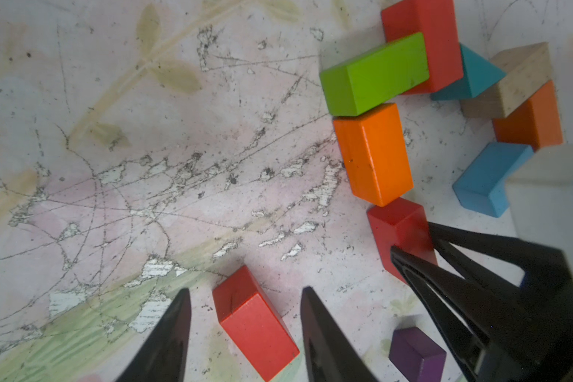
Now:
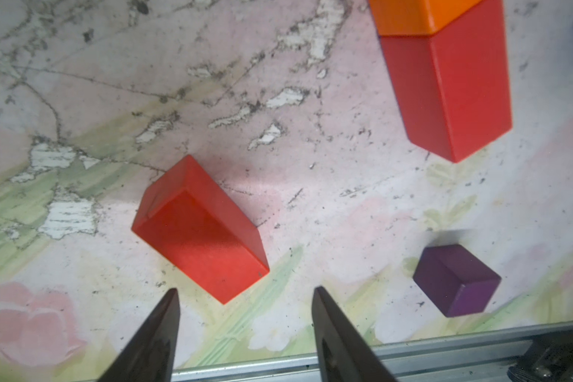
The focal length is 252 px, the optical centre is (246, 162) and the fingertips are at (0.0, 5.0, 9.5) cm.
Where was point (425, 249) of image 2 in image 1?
[394, 331]
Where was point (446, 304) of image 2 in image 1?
[414, 377]
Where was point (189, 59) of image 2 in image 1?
[254, 206]
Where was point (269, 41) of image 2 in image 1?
[298, 197]
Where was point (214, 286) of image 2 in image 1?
[262, 366]
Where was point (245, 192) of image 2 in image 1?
[276, 290]
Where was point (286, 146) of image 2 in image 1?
[304, 258]
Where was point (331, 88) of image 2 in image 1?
[330, 222]
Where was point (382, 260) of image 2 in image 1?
[366, 342]
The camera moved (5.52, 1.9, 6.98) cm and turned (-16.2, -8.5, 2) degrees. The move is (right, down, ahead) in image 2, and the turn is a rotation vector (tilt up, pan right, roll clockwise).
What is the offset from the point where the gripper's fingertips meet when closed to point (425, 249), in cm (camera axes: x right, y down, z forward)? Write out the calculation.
In image 1: (394, 331)
Lens distortion: small
With the camera's turn undone = (394, 331) rotated by (16.2, 8.5, -2) degrees = (429, 248)
Shift in x = 429 - 425 = 4 px, too small to triangulate
Estimated depth ≈ 17.6 cm
Right of the camera ≈ 12.5 cm
Down from the camera ≈ 5.7 cm
Offset = (right, down, depth) - fingertips = (12.5, 5.7, 17.6) - (0.0, 5.0, 9.5) = (12.5, 0.7, 8.1) cm
Between the fingers? no
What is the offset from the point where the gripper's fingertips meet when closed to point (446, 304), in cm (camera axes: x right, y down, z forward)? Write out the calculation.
In image 1: (414, 377)
Lens distortion: small, but non-square pixels can throw off triangulation
Estimated depth ≈ 16.0 cm
Right of the camera ≈ 12.7 cm
Down from the camera ≈ 8.5 cm
Offset = (right, down, depth) - fingertips = (12.7, 8.5, 16.0) - (0.0, 5.0, 9.5) = (12.7, 3.5, 6.5) cm
Between the fingers? no
